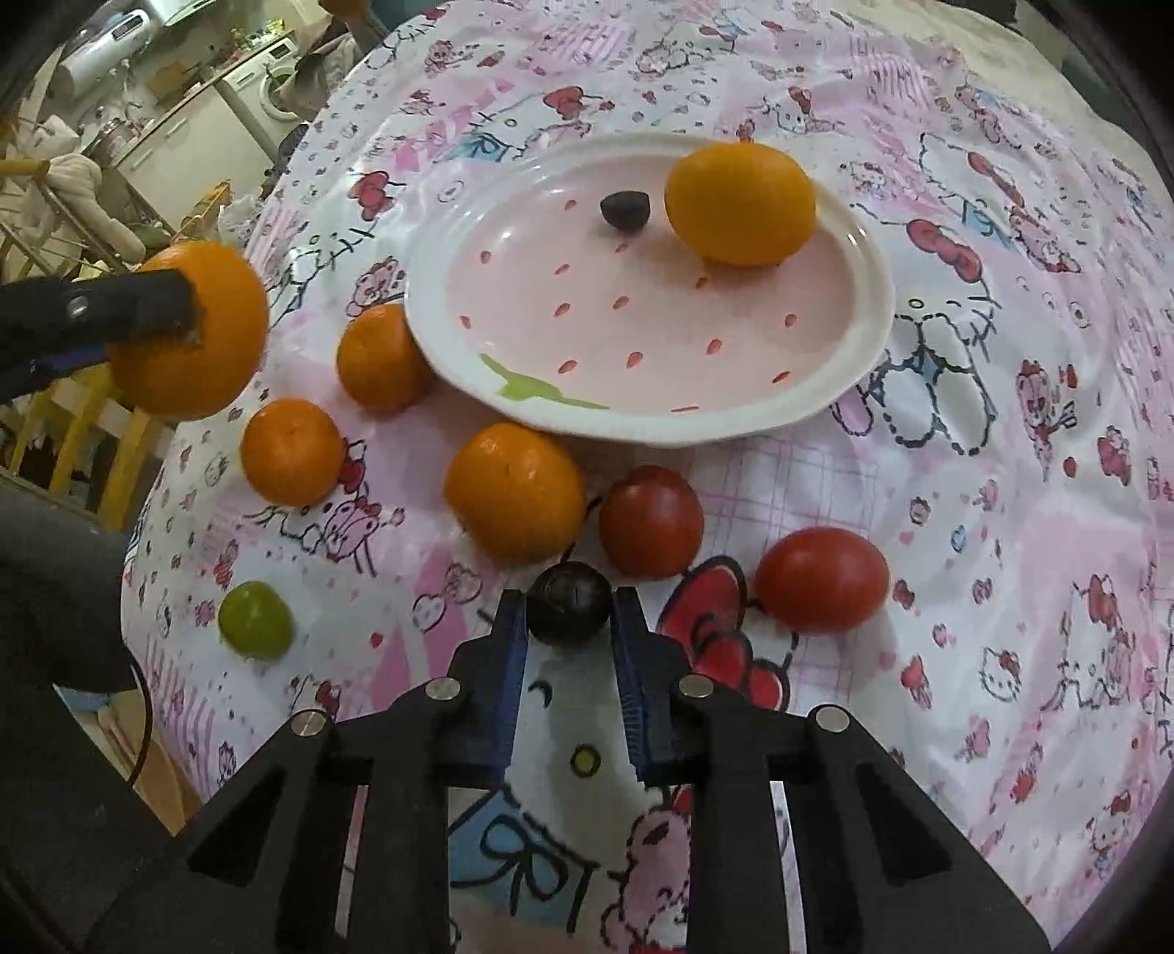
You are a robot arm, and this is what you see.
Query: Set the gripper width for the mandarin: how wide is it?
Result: 1.4 in.
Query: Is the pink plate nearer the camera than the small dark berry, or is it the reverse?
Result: The pink plate.
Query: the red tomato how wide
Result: 1.2 in.
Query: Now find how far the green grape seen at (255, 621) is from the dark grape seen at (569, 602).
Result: 4.5 in.
